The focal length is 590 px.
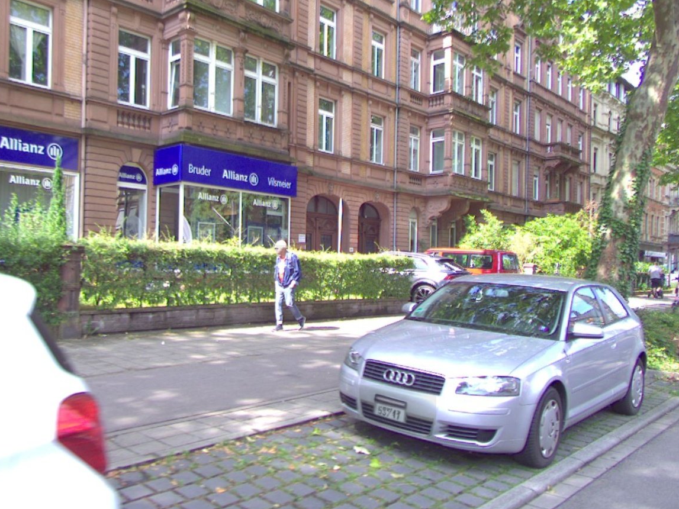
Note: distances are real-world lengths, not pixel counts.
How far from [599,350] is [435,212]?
23904 millimetres

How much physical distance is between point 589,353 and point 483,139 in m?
27.8

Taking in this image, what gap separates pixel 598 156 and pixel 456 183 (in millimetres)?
26597

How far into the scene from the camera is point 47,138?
14.6m

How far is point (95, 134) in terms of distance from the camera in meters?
15.5

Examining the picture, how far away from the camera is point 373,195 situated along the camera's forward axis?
2651 centimetres

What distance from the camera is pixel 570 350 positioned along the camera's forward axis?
5179mm

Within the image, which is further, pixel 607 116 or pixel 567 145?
pixel 607 116

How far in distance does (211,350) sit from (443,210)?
2256 cm

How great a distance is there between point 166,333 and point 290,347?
227 cm

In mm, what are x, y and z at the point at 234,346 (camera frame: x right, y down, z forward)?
(-1670, 1415, 9206)

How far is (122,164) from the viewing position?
1657cm

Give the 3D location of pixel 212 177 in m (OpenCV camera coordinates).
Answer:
(-3.75, -2.20, 17.10)

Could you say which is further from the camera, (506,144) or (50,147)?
(506,144)

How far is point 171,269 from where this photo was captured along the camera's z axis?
1057 centimetres

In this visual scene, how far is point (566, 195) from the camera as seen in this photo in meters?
44.4

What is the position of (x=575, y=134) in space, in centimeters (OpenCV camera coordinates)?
(1674, -835, 4604)

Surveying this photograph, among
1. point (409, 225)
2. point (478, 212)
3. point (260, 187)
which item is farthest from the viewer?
point (478, 212)

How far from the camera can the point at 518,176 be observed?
3905 centimetres

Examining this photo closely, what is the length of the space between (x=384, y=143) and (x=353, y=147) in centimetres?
263

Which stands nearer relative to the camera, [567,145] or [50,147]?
[50,147]

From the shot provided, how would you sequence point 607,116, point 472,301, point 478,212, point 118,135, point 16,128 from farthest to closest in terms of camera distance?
point 607,116 → point 478,212 → point 118,135 → point 16,128 → point 472,301

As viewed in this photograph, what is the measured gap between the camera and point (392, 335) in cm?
521
